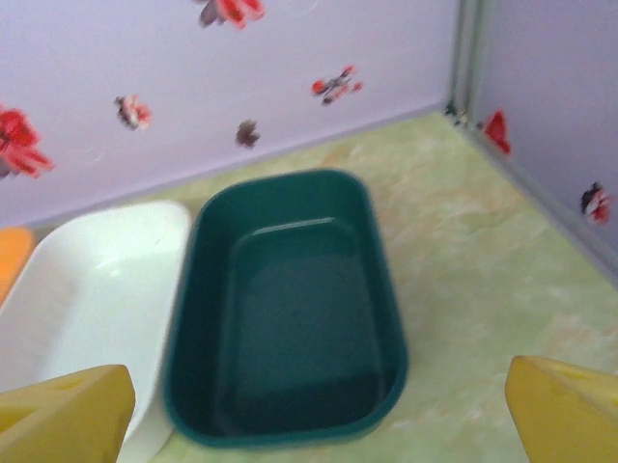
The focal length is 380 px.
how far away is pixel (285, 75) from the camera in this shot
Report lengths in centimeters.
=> 48.4 centimeters.
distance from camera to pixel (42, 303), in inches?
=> 14.1 inches.
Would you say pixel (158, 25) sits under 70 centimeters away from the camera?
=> Yes.
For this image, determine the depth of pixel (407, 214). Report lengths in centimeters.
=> 40.3 centimeters.
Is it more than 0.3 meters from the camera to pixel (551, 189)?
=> Yes.
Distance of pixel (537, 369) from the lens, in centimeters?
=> 8.1 centimeters.
